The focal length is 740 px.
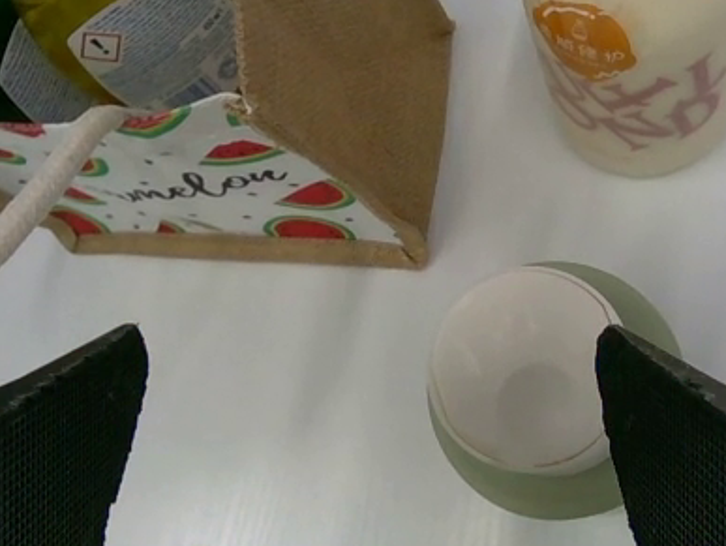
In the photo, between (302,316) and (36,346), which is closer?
(302,316)

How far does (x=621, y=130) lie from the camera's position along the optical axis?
283 mm

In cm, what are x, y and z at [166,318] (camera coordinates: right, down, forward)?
(-10.5, 2.4, 40.0)

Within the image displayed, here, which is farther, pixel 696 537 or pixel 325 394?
pixel 325 394

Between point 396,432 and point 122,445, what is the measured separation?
0.21 meters

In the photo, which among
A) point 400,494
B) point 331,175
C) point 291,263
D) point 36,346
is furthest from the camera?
point 36,346

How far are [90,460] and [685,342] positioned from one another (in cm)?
25.0

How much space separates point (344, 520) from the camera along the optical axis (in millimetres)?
332

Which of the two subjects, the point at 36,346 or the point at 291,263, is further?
the point at 36,346

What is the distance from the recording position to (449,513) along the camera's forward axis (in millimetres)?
316

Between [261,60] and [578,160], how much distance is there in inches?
6.66

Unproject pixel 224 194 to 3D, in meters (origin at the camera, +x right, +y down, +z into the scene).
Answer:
(-0.059, -0.034, 0.313)

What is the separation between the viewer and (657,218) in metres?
0.32

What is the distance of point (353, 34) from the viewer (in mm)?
302

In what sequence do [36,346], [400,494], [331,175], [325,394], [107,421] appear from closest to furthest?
[107,421] < [331,175] < [400,494] < [325,394] < [36,346]

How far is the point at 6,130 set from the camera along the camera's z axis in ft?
0.86

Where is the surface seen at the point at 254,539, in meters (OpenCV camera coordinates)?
(-0.050, 0.122, 0.346)

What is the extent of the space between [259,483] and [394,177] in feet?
0.51

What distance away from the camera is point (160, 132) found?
246mm

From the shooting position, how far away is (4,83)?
324mm

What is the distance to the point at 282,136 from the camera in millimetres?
234
